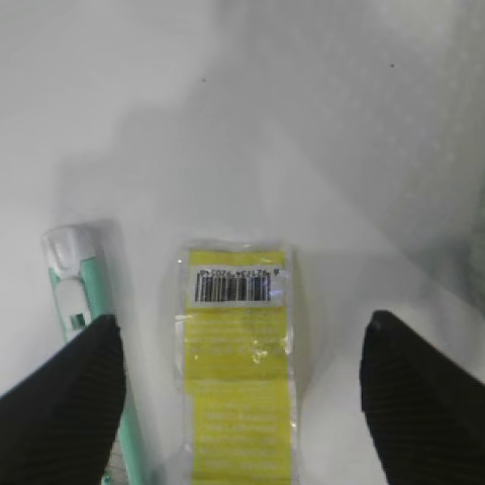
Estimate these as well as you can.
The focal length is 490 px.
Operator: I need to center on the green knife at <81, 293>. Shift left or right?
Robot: Left
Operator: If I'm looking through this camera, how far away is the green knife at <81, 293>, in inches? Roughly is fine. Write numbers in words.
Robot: Six inches
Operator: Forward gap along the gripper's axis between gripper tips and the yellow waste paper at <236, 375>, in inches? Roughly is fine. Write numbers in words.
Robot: One inch
